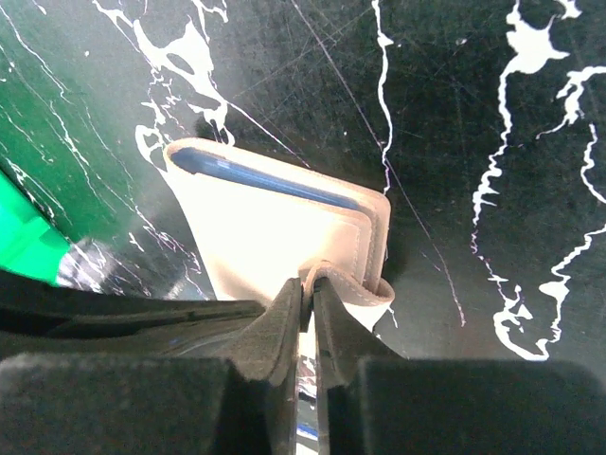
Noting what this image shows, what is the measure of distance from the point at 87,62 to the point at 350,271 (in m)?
0.12

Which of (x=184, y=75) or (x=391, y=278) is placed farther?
(x=391, y=278)

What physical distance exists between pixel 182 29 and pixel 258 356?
90mm

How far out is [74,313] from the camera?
4.82 inches

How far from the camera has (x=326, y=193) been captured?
4.98 inches

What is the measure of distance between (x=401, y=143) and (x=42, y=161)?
0.686ft

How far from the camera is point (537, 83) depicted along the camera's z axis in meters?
0.08

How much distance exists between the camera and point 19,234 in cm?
27.4

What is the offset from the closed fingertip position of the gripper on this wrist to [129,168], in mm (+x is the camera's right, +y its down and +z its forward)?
(-79, -47, 35)

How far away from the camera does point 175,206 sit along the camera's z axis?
0.19m

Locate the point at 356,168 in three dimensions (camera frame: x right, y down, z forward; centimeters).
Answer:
(1.5, -1.7, 11.8)

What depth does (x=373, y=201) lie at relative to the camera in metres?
0.12

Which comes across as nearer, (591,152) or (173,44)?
(591,152)

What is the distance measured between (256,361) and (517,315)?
0.09 meters

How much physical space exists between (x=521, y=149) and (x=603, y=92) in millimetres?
19

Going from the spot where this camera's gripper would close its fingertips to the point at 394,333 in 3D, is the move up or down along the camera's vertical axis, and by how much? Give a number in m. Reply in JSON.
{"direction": "down", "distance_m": 0.024}

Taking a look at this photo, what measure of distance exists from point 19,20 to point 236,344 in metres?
0.14

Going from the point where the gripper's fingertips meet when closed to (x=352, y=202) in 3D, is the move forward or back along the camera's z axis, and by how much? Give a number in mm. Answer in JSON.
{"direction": "back", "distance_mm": 25}

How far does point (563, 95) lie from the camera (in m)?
0.08

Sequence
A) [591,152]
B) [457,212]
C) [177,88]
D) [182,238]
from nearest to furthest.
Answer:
[591,152] → [457,212] → [177,88] → [182,238]

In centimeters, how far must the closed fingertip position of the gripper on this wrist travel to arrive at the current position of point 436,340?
5.8

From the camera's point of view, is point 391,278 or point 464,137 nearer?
point 464,137

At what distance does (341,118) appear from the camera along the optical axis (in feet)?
0.35

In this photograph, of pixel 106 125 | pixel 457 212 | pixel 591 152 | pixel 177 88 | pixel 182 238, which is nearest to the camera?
pixel 591 152

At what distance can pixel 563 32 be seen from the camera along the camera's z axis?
7.1 cm

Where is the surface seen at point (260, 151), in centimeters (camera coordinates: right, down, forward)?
(-1.3, -2.5, 13.3)

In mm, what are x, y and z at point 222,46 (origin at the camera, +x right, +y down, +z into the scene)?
(-21, -48, 111)
